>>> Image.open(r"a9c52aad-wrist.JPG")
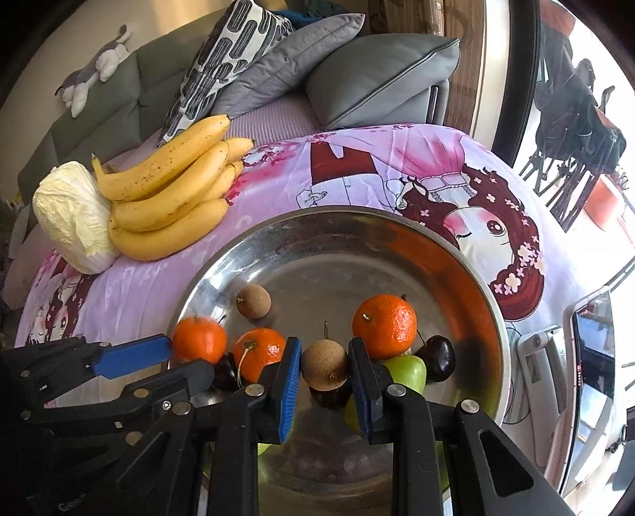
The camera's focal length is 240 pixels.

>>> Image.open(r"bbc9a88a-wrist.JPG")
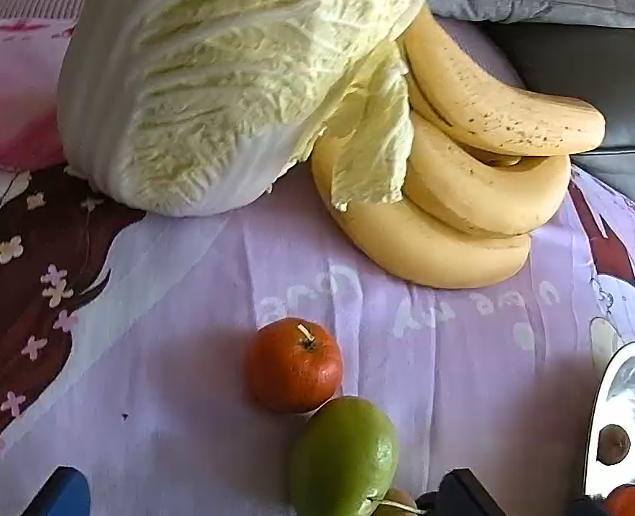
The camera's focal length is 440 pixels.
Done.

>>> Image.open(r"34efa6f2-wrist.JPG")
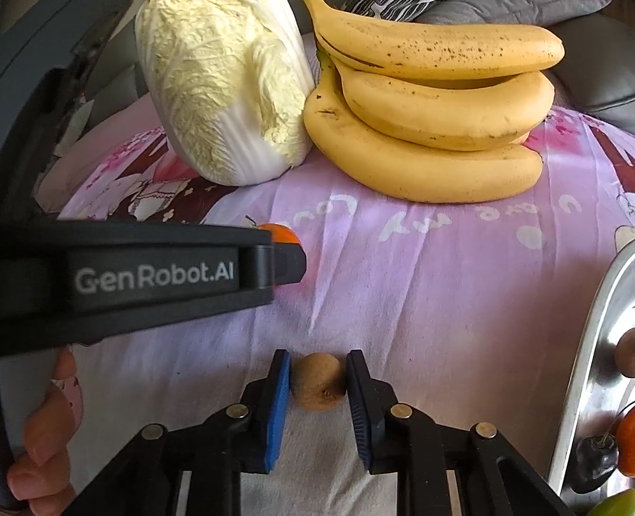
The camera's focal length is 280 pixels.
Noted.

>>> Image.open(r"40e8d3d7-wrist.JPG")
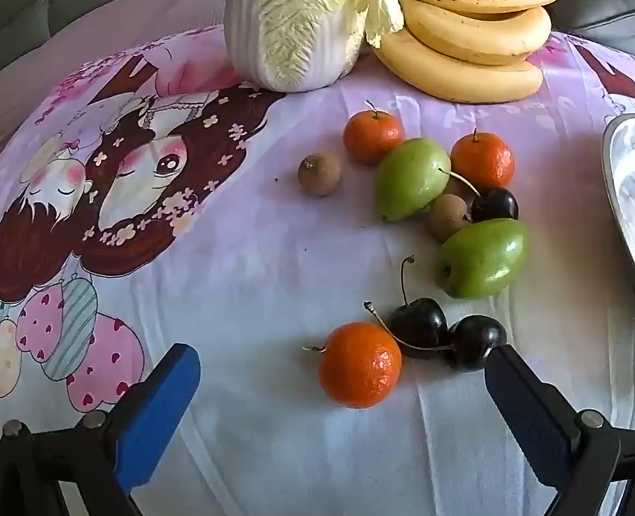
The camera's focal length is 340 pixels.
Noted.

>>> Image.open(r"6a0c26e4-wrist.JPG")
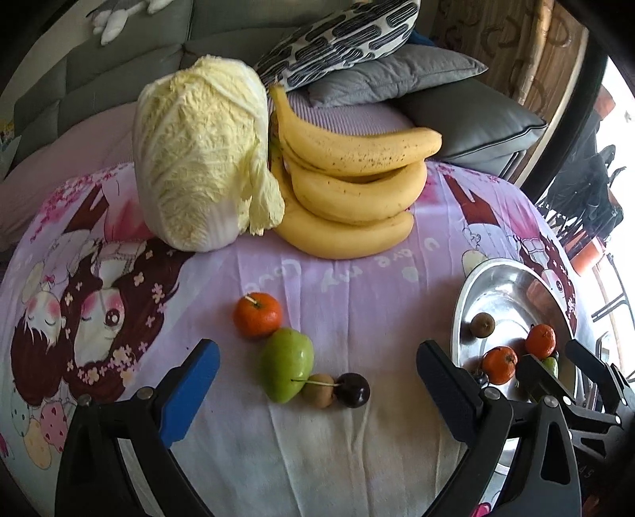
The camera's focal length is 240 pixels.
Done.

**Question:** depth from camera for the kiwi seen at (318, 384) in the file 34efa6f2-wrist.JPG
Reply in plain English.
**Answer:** The kiwi seen at (318, 384) in the file 34efa6f2-wrist.JPG sits about 10.2 centimeters away.

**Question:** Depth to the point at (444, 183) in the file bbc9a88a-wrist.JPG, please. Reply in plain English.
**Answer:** Estimated at 19.8 centimeters.

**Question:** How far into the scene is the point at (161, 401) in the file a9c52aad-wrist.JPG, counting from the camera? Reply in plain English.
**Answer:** About 7.8 centimeters from the camera.

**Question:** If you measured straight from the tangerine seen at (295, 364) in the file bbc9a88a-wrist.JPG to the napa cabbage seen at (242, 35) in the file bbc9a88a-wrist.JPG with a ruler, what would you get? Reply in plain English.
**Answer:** About 11.0 centimeters, straight-line.

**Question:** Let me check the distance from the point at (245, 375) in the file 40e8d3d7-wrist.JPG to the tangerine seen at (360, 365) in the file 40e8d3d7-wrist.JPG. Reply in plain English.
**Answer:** I'd say 6.4 centimeters.

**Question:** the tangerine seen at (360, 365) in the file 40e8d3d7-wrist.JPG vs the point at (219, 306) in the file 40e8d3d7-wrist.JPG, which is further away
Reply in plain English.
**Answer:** The farther one is the point at (219, 306) in the file 40e8d3d7-wrist.JPG.

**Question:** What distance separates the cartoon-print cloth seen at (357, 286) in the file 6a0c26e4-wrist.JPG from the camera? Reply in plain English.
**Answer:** Estimated at 22.2 centimeters.

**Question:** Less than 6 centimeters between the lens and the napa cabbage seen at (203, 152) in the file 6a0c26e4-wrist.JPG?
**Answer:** no

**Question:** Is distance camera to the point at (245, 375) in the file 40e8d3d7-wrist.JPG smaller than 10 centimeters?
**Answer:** no

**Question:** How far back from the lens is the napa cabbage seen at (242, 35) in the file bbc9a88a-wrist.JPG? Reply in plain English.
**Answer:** Its depth is about 11.2 centimeters.

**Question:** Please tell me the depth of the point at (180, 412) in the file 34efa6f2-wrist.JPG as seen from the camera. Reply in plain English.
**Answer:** It's about 12.4 centimeters away.

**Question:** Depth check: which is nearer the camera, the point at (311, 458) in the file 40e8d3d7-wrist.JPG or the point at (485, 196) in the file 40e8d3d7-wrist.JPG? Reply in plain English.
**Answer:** Going with the point at (311, 458) in the file 40e8d3d7-wrist.JPG.

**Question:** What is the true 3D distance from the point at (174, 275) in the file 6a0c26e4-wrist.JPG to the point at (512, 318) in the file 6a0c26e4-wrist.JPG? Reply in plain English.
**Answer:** Somewhere around 37.5 centimeters.

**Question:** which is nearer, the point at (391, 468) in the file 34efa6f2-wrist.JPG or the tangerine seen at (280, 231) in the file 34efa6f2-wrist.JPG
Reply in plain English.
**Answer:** The point at (391, 468) in the file 34efa6f2-wrist.JPG.

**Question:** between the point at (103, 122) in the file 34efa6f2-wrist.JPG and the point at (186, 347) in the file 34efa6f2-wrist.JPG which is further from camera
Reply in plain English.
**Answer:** The more distant is the point at (103, 122) in the file 34efa6f2-wrist.JPG.

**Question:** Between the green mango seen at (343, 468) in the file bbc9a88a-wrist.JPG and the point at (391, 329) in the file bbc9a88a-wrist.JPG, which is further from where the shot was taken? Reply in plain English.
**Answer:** The point at (391, 329) in the file bbc9a88a-wrist.JPG is further away.

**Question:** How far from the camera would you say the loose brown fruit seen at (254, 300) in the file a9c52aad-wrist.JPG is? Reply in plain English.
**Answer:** I'd estimate 17.1 centimeters.

